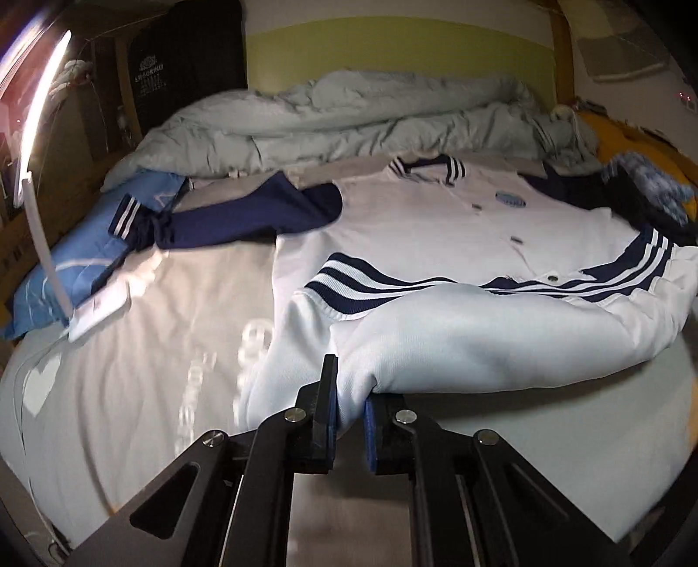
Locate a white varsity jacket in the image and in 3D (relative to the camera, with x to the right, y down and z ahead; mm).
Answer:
(436, 223), at (124, -100, 353)

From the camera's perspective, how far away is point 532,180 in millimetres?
469

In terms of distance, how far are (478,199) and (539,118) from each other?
73.8cm

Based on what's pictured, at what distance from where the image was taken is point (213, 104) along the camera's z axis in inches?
22.91

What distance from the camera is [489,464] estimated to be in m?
0.054

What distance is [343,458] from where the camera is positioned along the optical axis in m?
0.148

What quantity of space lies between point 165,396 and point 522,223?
489 mm

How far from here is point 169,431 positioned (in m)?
0.157

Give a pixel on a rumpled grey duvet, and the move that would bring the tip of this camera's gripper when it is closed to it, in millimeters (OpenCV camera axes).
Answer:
[349,118], offset (3, -492, 460)

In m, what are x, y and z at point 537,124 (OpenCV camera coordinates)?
(0.666, -0.597, 0.625)

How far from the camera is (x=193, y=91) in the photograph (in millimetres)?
694

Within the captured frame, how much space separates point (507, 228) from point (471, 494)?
369 millimetres

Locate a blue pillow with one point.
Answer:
[87,249]

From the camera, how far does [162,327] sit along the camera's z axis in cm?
24.8

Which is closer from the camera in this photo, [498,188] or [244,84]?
[498,188]

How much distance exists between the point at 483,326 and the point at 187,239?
17.65 inches

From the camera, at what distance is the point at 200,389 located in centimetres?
18.7

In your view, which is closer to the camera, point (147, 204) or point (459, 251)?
point (459, 251)

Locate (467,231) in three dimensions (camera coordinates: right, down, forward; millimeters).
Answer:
(161, -85, 332)

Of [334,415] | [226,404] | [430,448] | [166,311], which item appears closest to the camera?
[430,448]
